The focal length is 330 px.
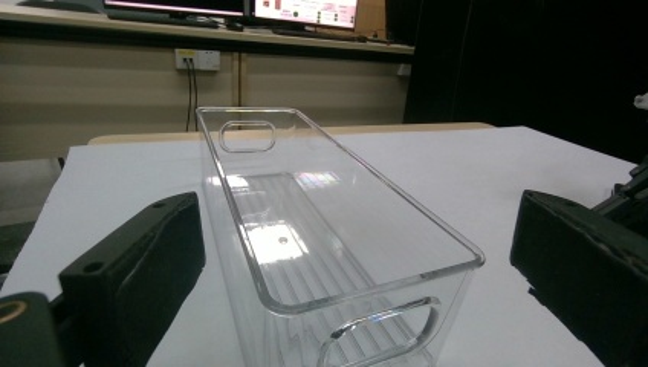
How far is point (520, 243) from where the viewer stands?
0.089m

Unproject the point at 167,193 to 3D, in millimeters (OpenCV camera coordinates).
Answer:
(-145, 10, 306)

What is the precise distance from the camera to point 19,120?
3.817 ft

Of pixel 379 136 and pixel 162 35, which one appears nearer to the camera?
pixel 379 136

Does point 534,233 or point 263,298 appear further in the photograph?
point 263,298

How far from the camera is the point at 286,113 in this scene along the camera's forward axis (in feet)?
1.076

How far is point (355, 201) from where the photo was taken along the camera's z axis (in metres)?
0.239

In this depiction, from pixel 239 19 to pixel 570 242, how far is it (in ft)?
6.130

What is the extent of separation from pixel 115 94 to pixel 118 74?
0.252 ft

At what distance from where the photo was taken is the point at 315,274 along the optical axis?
0.227 m

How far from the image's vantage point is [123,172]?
0.336 meters

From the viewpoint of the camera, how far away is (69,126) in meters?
1.239

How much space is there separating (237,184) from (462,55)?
1494 mm

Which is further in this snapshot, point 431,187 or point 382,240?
point 431,187

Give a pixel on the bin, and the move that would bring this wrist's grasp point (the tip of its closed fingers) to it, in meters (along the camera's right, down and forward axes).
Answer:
[306, 230], offset (-0.024, 0.032, 0.160)

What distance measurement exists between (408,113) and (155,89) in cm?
111.1

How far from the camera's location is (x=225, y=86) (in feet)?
4.760

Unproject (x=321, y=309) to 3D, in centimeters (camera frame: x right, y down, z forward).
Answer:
(0.0, 4.2, 10.9)
